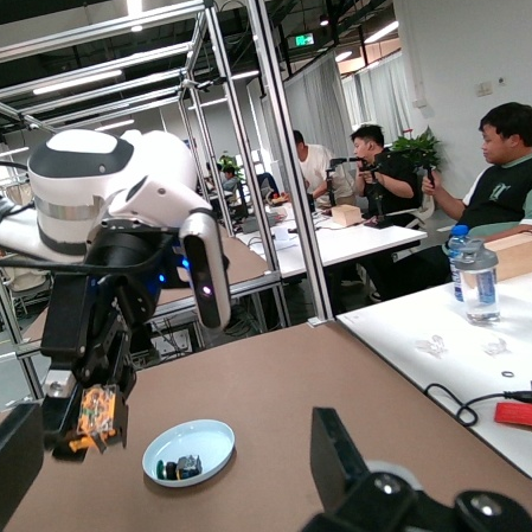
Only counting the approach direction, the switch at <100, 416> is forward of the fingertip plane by 24.4cm.
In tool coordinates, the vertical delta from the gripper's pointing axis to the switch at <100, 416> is 12.2cm down.
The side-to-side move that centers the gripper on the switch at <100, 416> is 8.9cm to the left.
